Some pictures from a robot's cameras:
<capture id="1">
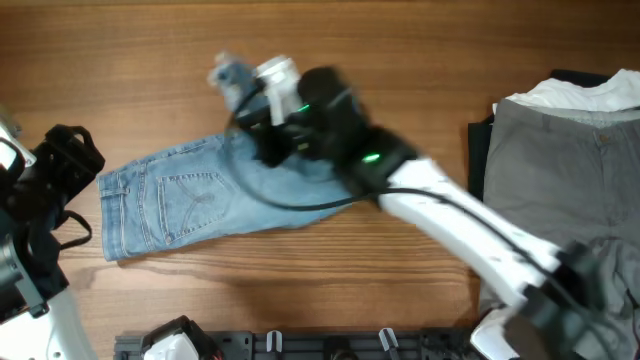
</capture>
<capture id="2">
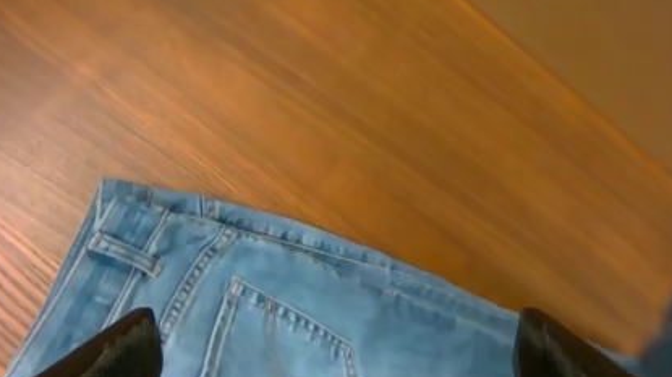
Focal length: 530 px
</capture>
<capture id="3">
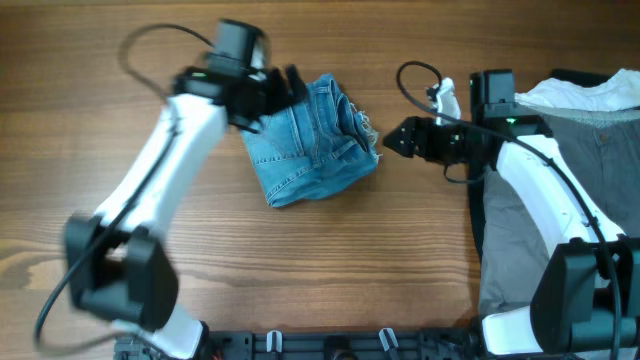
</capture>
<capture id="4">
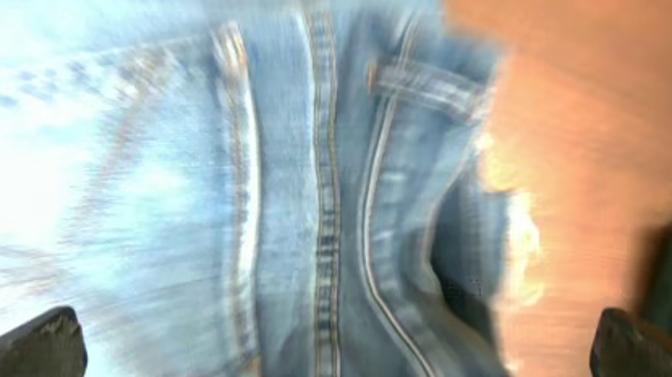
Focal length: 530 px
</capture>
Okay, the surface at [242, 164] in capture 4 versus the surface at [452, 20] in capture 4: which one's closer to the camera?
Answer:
It looks like the surface at [242, 164] in capture 4 is nearer.
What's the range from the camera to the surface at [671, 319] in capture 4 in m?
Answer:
0.406 m or so.
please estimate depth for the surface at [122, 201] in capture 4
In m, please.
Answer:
Maybe 0.225 m.
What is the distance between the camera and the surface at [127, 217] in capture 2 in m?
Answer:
Approximately 0.416 m.
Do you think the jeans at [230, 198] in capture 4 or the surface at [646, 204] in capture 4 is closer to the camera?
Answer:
The jeans at [230, 198] in capture 4 is closest.
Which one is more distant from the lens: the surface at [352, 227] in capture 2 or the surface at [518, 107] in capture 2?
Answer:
That would be the surface at [518, 107] in capture 2.
